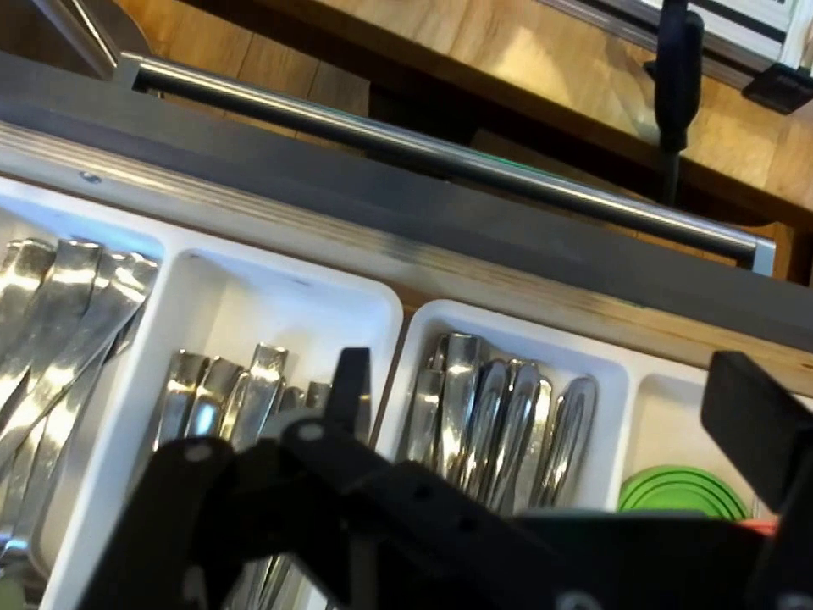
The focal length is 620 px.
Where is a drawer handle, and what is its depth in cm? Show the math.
Pixel: (450, 157)
Endpoints: (118, 64), (773, 257)
Size in the image = sqrt((773 - 118)^2 + (257 - 64)^2) = 683 px
Real size: about 32.9 cm
Depth = focal length * real size / size in the image = 620 * 32.9 / 683 = 29.9 cm
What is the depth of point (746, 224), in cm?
48.3
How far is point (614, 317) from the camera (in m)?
0.29
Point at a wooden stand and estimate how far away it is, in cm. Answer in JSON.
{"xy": [763, 144], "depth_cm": 43.0}
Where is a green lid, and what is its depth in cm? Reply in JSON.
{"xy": [683, 491], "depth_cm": 35.9}
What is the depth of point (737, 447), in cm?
14.3
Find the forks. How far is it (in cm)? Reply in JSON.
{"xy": [471, 407], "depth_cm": 34.3}
